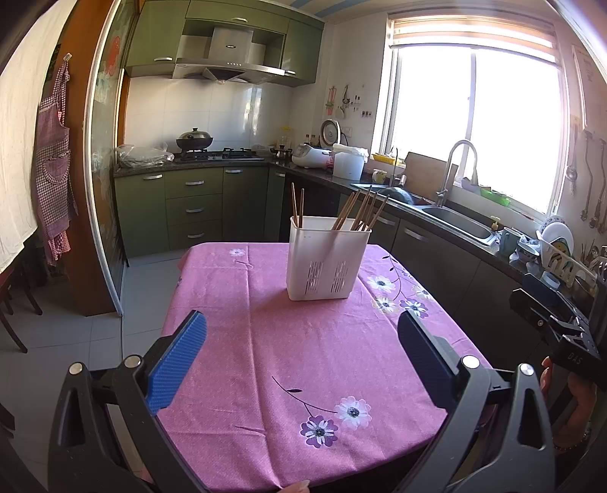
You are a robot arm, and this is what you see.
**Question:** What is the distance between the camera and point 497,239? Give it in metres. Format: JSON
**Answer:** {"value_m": 0.78}

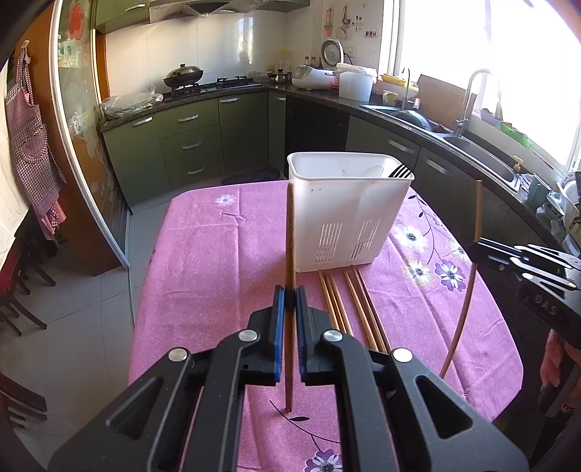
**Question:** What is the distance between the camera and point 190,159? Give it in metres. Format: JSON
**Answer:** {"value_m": 1.52}

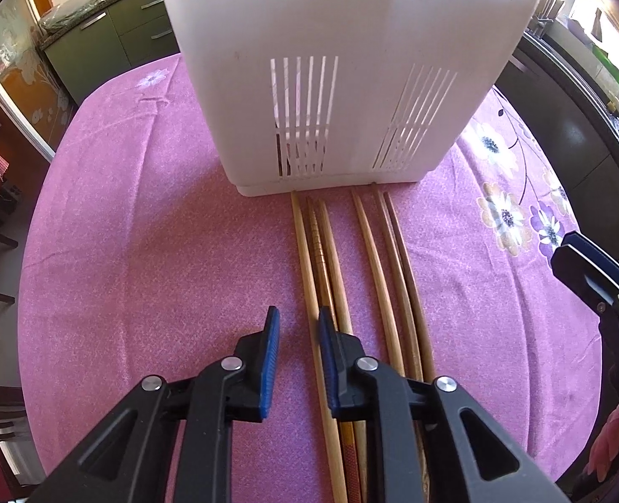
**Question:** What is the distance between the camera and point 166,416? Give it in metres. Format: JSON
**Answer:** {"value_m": 0.06}

